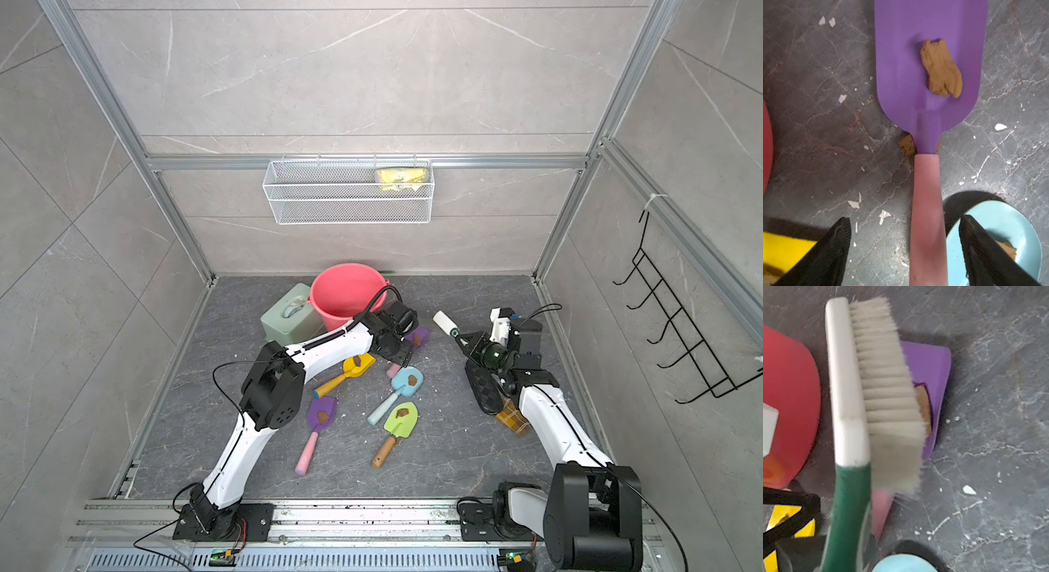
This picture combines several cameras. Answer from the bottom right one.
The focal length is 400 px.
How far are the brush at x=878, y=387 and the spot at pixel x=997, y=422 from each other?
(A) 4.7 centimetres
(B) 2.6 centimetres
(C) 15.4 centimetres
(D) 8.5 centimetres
C
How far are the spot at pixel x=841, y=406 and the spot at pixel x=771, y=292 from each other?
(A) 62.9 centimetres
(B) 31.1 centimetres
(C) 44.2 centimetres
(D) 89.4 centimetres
C
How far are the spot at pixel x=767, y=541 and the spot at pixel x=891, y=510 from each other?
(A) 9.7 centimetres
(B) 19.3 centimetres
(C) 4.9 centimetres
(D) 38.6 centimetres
A
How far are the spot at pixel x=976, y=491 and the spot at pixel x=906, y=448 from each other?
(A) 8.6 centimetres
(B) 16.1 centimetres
B
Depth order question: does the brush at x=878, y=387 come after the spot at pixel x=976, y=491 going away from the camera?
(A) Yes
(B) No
B
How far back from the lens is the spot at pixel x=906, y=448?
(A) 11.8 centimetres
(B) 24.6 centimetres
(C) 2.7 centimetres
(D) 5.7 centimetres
A
